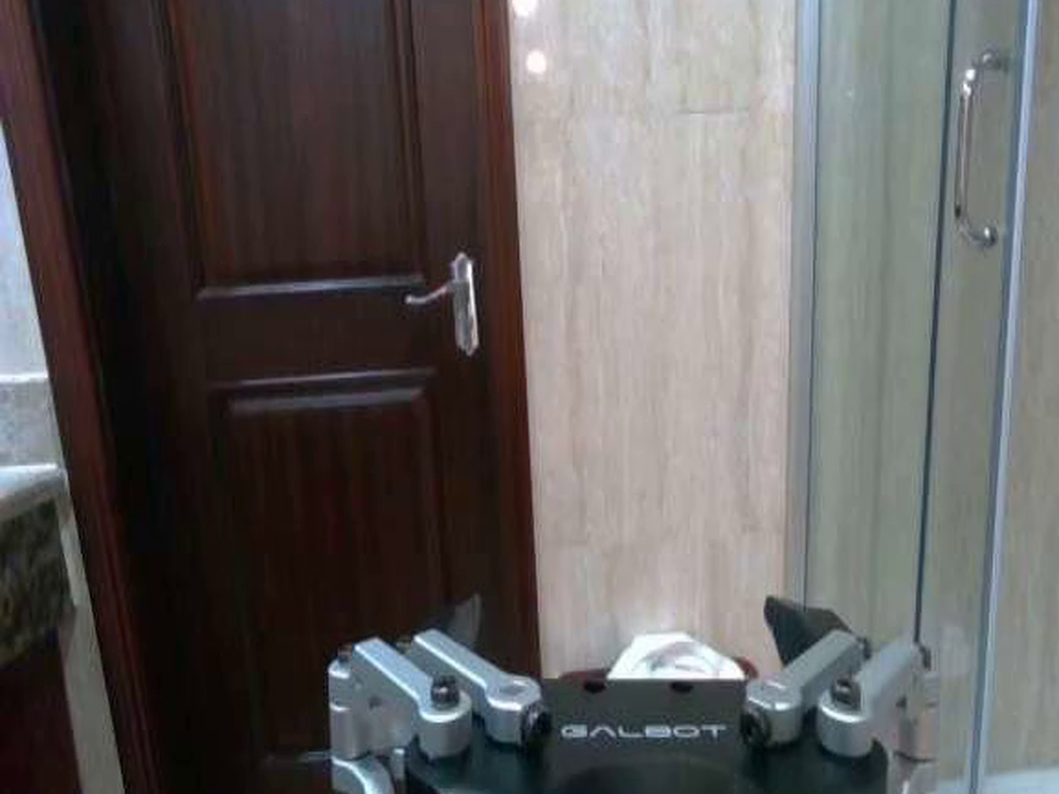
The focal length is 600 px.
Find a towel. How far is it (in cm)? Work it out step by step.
Pixel: (672, 657)
Edges: (619, 657), (731, 657)
Size in pixels = 731 - 619 = 112 px
Real size: about 21.1 cm
Depth = focal length * real size / size in pixels = 600 * 21.1 / 112 = 113.0 cm
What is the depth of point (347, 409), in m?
1.187
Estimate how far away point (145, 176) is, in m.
1.102
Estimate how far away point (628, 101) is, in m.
1.055
